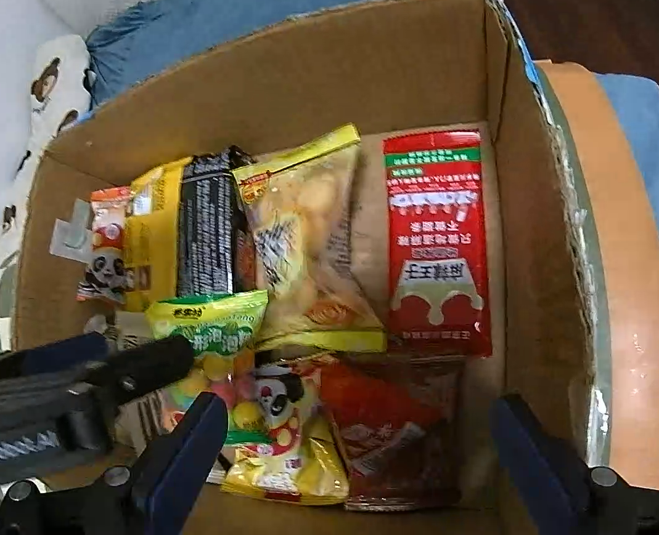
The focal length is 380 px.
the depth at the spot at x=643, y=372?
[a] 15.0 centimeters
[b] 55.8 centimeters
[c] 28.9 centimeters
[a]
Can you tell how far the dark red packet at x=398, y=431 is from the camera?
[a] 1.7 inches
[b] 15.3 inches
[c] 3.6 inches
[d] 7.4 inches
[d]
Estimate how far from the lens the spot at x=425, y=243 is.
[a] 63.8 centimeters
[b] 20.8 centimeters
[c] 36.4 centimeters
[b]
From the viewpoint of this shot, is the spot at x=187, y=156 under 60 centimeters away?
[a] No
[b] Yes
[b]
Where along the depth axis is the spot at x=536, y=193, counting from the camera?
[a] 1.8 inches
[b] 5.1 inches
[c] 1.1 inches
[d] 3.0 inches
[b]
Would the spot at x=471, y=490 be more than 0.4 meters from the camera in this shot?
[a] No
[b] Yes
[a]
